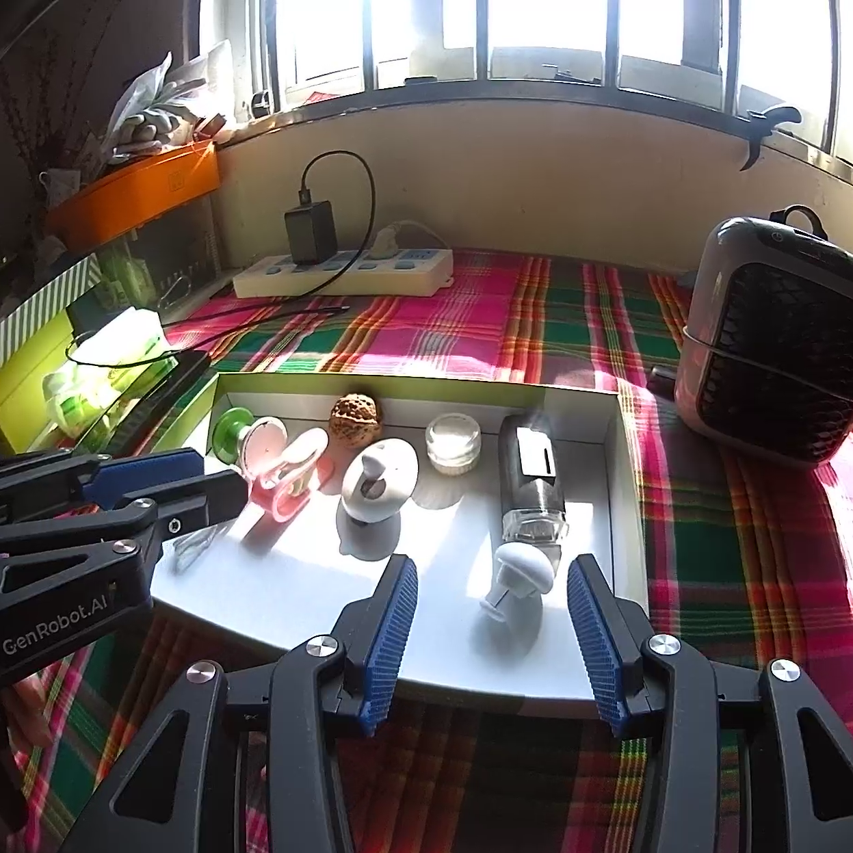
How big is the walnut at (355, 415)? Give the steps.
Actual size: about 2.8 cm
Edges: (355, 393), (355, 447)
Apparent size = 447 - 393 = 54 px
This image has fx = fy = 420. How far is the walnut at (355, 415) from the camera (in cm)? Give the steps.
Distance = focal length * actual size / apparent size = 420 * 2.8 / 54 = 21.8 cm
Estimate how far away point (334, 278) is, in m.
0.364
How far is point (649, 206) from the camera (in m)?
0.386
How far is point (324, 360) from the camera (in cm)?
28.7
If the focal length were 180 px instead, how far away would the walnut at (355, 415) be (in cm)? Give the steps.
Distance = focal length * actual size / apparent size = 180 * 2.8 / 54 = 9.3 cm
